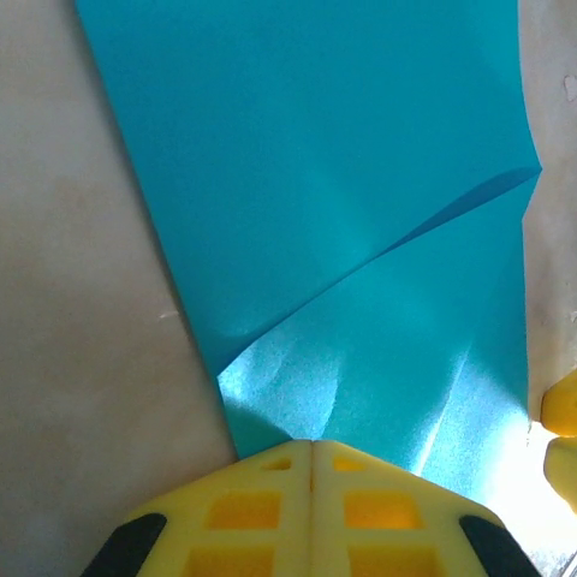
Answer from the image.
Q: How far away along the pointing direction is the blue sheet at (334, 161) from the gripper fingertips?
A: 0.6 in
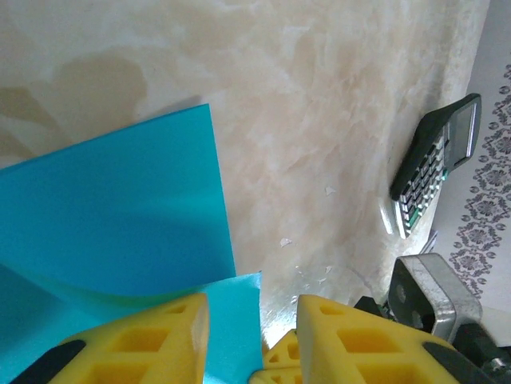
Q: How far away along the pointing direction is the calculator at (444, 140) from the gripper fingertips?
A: 10.3 in
